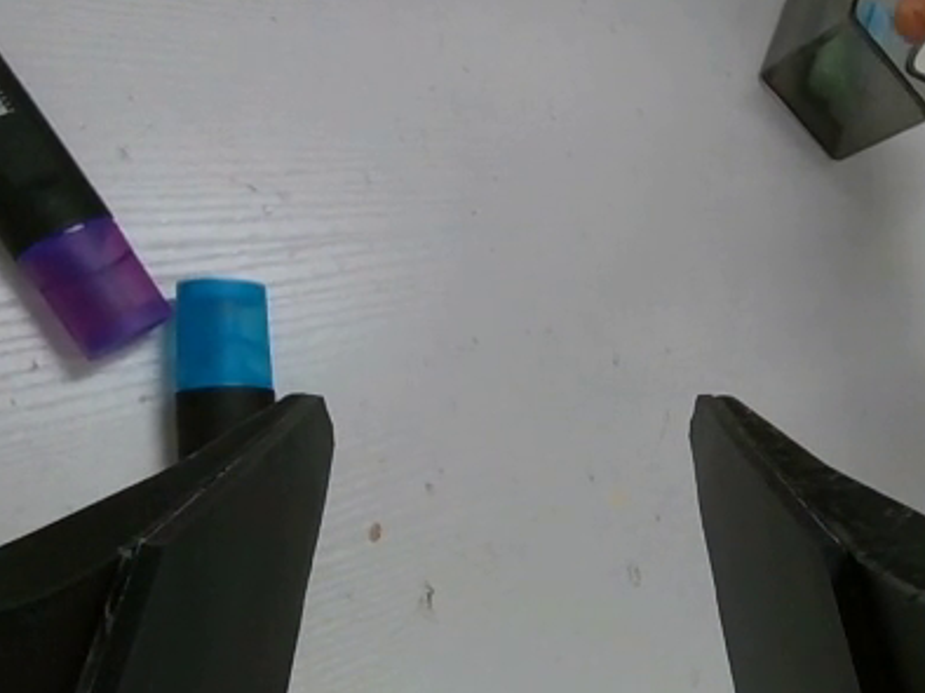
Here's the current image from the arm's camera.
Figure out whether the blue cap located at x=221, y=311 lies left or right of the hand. left
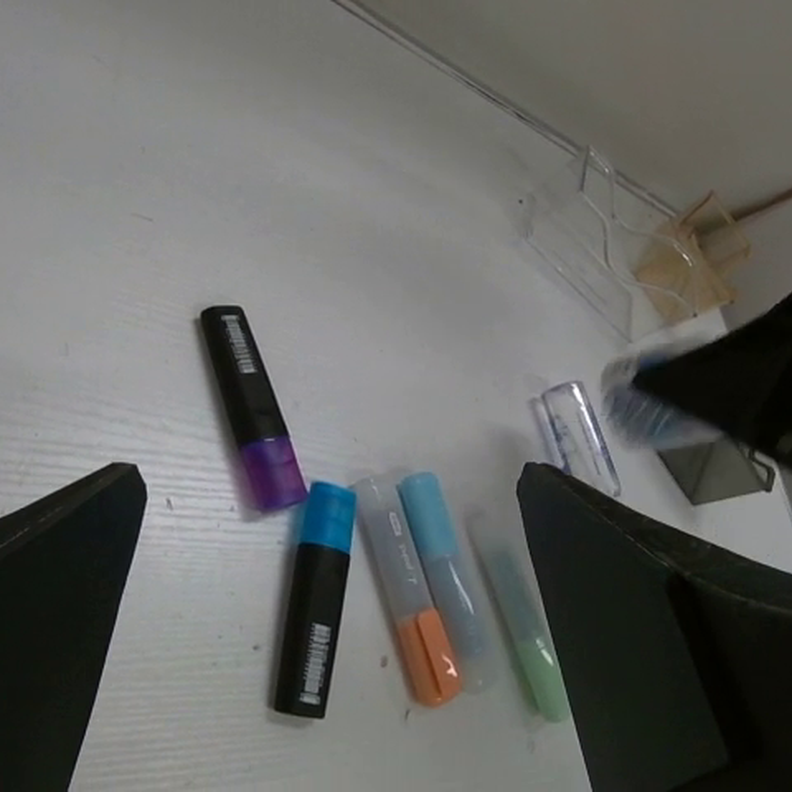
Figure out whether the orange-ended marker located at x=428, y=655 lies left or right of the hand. right
